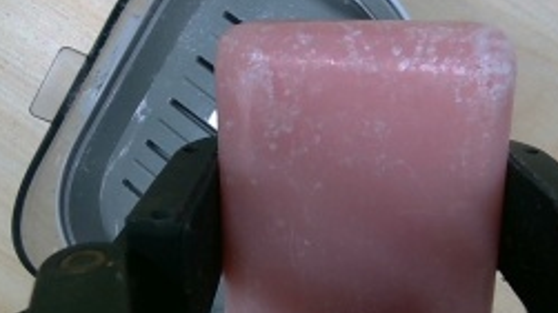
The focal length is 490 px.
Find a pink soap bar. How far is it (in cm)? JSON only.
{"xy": [363, 103], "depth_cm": 7.8}
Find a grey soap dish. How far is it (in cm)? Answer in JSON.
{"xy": [125, 101], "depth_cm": 15.2}
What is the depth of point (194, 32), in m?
0.151
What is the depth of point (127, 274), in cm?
6.7
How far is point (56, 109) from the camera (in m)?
0.184
